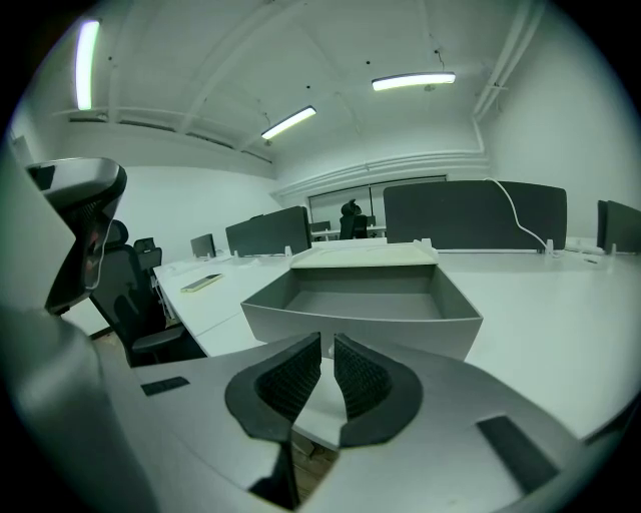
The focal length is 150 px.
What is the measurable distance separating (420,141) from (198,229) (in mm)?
4569

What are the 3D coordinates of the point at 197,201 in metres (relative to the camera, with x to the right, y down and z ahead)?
(-2.422, -1.110, 2.323)

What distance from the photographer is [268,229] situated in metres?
0.84

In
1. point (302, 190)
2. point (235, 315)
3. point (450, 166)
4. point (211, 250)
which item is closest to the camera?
point (235, 315)

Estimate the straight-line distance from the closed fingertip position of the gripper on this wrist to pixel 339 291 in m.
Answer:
0.16

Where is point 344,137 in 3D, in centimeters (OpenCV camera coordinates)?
(47.0, -274.8, 285.9)

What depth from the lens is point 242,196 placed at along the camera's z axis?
316.0cm

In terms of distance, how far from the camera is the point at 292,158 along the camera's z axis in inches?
141.73

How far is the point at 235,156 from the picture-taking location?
2.95 meters

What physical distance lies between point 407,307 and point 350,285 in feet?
0.32

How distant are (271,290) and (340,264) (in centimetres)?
11.0

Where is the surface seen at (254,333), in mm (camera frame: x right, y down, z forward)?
(-86, 93, 169)

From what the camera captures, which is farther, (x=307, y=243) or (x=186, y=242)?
(x=186, y=242)

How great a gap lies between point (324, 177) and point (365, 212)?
130.1 centimetres

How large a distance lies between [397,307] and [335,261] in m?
0.12

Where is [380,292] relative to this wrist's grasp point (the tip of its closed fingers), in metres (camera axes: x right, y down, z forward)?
(0.101, 0.001, 0.132)

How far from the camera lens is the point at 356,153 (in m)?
2.86

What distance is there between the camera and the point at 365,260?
9.22 inches

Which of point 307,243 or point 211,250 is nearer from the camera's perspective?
point 307,243

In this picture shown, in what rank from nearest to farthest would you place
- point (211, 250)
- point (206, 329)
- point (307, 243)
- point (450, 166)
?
point (206, 329) < point (307, 243) < point (211, 250) < point (450, 166)

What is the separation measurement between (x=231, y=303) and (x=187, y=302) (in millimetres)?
154

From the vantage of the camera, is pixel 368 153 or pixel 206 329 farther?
pixel 368 153

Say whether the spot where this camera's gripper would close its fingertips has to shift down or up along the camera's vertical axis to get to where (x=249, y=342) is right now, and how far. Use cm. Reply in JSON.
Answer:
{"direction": "down", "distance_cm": 5.6}

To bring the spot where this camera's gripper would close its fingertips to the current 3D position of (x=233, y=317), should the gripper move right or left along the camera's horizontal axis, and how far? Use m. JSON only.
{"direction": "left", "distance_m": 0.153}

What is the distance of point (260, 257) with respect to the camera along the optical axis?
935 millimetres

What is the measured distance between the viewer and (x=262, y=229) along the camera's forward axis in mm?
868

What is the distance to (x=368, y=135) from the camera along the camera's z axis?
2.62 m
